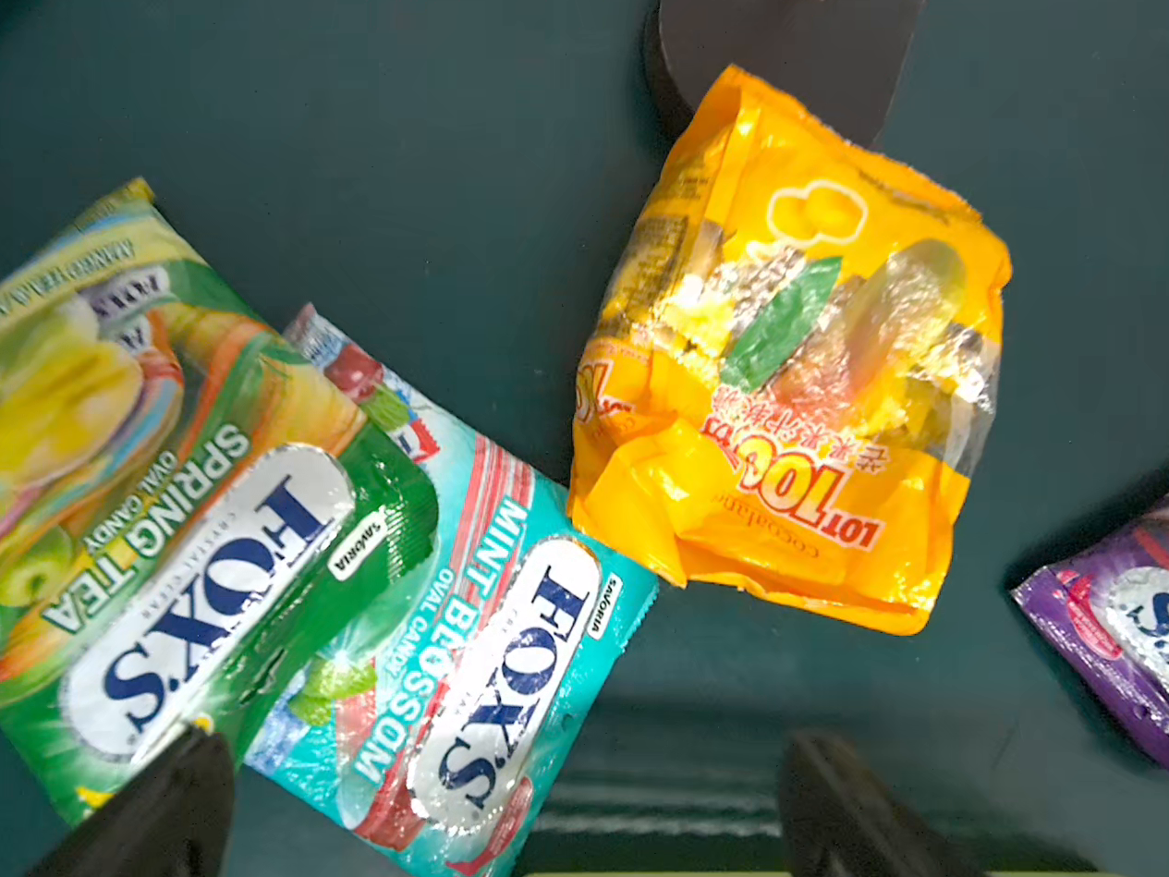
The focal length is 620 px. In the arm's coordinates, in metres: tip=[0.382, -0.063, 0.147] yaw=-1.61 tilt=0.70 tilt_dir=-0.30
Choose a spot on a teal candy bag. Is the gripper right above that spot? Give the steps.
Teal candy bag: at (420, 734)
Going straight down, the gripper lands at: (433, 655)
Offset right in the picture ≈ -0.004 m
Offset up in the picture ≈ -0.023 m
Picture right, in the arm's axes = (cos(yaw), sin(yaw)) = (cos(-1.61), sin(-1.61)) = (-0.039, -0.999)
Picture up, in the arm's axes = (-sin(yaw), cos(yaw)) = (0.999, -0.039)
Move = offset right * picture right + offset up * picture up = -0.004 * (-0.039, -0.999) + (-0.023) * (0.999, -0.039) = (-0.023, 0.005) m
Goal = tip + move = (0.382, -0.063) + (-0.023, 0.005) = (0.359, -0.058) m
Distance to move = sqrt((-0.023)^2 + 0.005^2) = 0.024 m
Lined up (within 0.02 m)? 0.024 >= 0.02, so no
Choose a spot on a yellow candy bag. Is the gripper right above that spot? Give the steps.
Yellow candy bag: at (796, 346)
Going straight down, the gripper lands at: (433, 655)
Offset right in the picture ≈ 0.123 m
Offset up in the picture ≈ 0.098 m
Picture right, in the arm's axes = (cos(yaw), sin(yaw)) = (cos(-1.61), sin(-1.61)) = (-0.039, -0.999)
Picture up, in the arm's axes = (-sin(yaw), cos(yaw)) = (0.999, -0.039)
Move = offset right * picture right + offset up * picture up = 0.123 * (-0.039, -0.999) + 0.098 * (0.999, -0.039) = (0.093, -0.127) m
Goal = tip + move = (0.382, -0.063) + (0.093, -0.127) = (0.475, -0.190) m
Distance to move = sqrt(0.093^2 + (-0.127)^2) = 0.157 m
Lined up (within 0.02 m)? 0.157 >= 0.02, so no
